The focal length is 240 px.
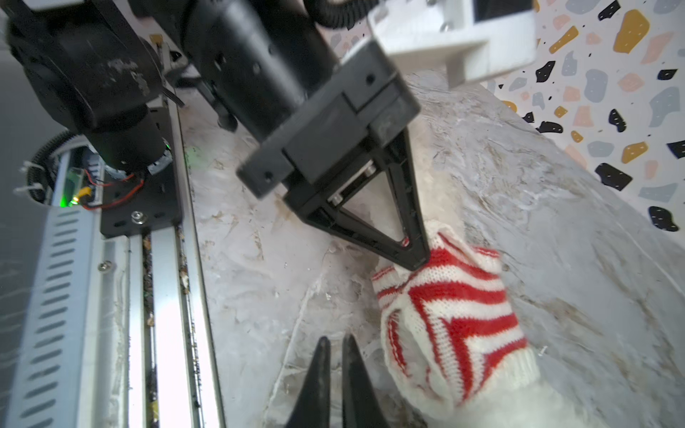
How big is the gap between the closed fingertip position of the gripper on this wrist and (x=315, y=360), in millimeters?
17

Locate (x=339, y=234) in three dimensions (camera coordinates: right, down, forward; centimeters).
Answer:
(0.1, 1.1, 12.7)

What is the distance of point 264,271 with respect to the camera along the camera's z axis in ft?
0.834

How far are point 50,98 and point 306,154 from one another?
243 millimetres

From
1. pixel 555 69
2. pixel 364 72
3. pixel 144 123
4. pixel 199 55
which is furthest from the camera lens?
pixel 555 69

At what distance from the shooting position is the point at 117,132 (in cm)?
24.2

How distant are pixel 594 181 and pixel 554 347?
38.8cm

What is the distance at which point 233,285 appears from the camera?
241 mm

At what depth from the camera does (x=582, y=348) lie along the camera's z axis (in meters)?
0.270

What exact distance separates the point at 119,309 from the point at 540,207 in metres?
0.564

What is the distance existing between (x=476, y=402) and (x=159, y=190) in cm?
33.7

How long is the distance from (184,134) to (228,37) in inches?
12.17

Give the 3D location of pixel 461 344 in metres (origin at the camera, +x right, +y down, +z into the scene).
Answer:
(0.068, 0.068, 0.131)

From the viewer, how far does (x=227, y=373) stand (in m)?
0.201

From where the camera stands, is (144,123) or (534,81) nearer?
(144,123)

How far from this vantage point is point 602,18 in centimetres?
45.7

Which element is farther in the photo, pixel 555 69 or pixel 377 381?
pixel 555 69

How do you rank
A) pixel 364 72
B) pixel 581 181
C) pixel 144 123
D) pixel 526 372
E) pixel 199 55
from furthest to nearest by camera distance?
pixel 581 181 → pixel 144 123 → pixel 526 372 → pixel 199 55 → pixel 364 72

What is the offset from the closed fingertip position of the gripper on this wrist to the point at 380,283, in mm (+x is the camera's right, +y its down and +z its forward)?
(32, -3, 74)

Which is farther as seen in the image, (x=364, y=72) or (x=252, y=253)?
(x=252, y=253)

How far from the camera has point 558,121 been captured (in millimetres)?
545

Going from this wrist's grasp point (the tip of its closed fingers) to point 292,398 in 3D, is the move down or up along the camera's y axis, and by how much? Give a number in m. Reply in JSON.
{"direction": "down", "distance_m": 0.094}

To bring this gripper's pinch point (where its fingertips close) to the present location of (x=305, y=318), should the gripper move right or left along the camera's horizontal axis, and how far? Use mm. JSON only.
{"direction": "left", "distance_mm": 30}

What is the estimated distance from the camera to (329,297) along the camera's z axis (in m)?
0.252

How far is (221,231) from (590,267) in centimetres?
49.6

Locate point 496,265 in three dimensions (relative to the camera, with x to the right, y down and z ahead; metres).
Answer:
(0.108, 0.034, 0.162)

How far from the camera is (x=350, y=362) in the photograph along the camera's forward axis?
3.03 inches
